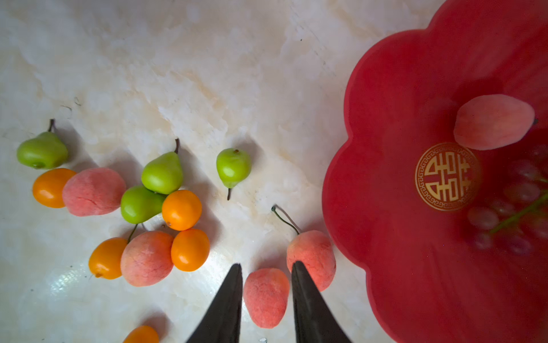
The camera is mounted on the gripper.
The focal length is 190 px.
What left/right and up/down correction puts the red bowl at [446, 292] dead ahead of the jaws (cm)? Just the number. Use signs: + is right and down. -> 15.1, 7.5
What left/right and up/down correction puts the pear at [162, 172] dead ahead of the jaws (cm)? Just the number. Positive means right and down. -> -8.6, -0.8
In this picture, the peach at [145, 265] is left of the gripper or right? -> left
How far is the pear at [162, 172] in front of your fingers, counting only the direction they point (cm)? Just the number. -> 8.1
fingertips to the peach at [145, 265], forward component along the gripper's axis only (cm)? Just the number. -> 4.2
